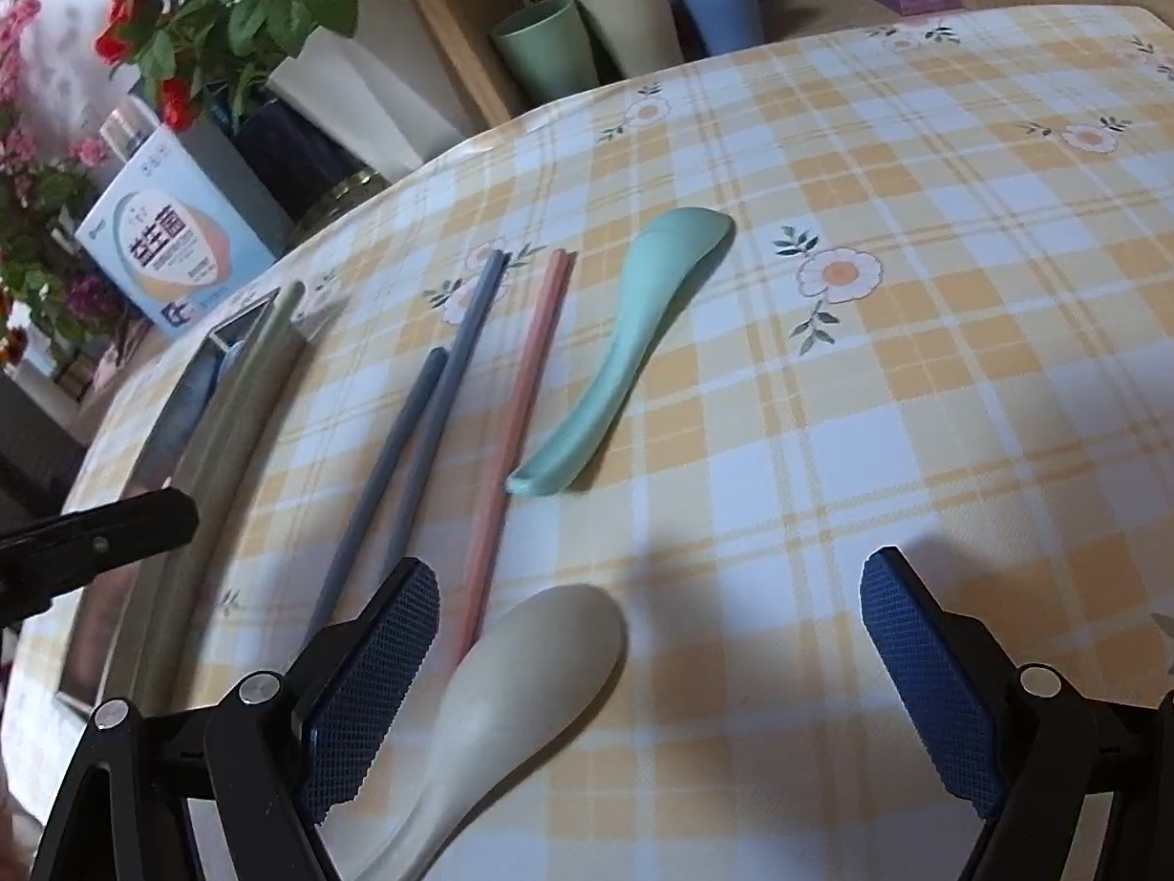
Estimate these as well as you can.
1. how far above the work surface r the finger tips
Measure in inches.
I'd estimate 0.8 inches.
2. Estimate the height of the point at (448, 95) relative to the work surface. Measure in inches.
Its height is 2.1 inches.
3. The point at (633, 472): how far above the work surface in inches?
Its height is 0.0 inches.
